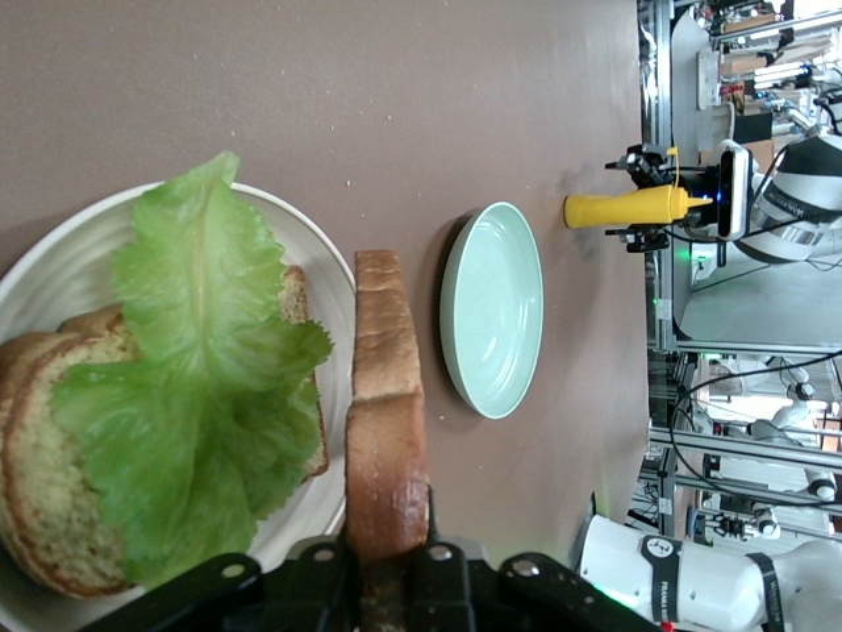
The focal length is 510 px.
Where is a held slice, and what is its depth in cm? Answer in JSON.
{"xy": [387, 423], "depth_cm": 12.9}
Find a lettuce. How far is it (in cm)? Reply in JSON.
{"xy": [198, 395], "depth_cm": 20.3}
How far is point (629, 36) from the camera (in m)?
1.04
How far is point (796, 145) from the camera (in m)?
0.61
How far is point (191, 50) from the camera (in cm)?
23.5
